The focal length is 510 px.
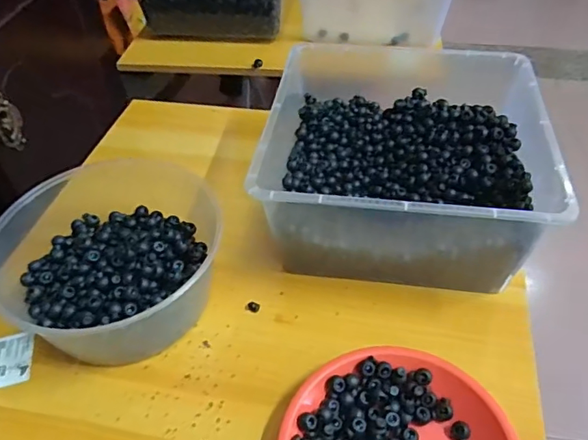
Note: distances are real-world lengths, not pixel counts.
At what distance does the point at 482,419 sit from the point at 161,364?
0.303 metres

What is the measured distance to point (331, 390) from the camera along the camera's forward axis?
462 mm

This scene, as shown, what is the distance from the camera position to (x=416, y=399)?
46.1cm

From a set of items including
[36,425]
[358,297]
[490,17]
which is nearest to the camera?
[36,425]

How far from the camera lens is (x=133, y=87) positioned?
62.14 inches

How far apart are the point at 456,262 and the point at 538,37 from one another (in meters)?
2.056

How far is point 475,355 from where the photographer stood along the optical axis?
0.499 meters

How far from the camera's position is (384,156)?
25.59 inches

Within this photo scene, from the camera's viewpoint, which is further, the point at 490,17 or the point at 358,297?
the point at 490,17

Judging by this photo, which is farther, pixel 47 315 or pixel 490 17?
pixel 490 17

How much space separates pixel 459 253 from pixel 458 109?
0.217m

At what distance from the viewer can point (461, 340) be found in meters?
0.514

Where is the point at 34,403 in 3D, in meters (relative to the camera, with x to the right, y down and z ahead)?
(-0.248, 0.175, 0.491)

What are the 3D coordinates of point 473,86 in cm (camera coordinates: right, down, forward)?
(31.7, -23.6, 89.2)

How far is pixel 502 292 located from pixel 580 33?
195.0 cm

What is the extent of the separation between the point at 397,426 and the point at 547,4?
7.313 ft

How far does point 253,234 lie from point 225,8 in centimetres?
47.8

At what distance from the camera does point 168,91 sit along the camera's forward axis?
64.32 inches

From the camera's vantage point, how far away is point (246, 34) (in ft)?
3.019

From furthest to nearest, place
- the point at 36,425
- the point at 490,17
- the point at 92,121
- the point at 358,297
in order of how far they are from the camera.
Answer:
the point at 490,17
the point at 92,121
the point at 358,297
the point at 36,425

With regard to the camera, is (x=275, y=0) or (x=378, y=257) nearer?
(x=378, y=257)

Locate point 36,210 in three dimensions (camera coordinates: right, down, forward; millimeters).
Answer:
(-326, -13, 650)

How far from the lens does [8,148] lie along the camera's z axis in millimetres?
697
